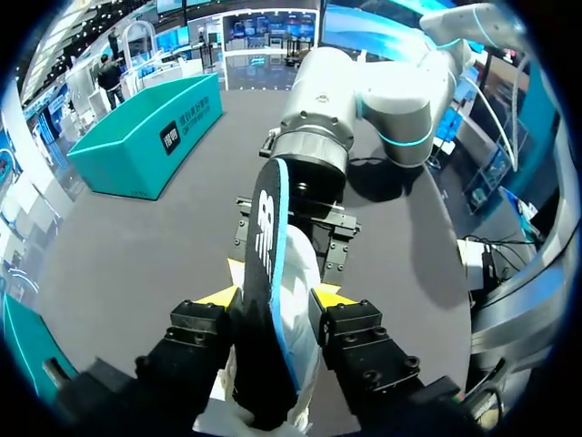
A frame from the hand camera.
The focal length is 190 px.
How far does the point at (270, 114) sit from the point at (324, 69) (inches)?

13.5in

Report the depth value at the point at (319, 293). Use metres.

0.108m

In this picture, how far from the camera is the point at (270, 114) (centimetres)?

51.0cm

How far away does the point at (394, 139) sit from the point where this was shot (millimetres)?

228mm

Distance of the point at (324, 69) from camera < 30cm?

yes

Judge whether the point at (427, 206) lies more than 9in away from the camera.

yes

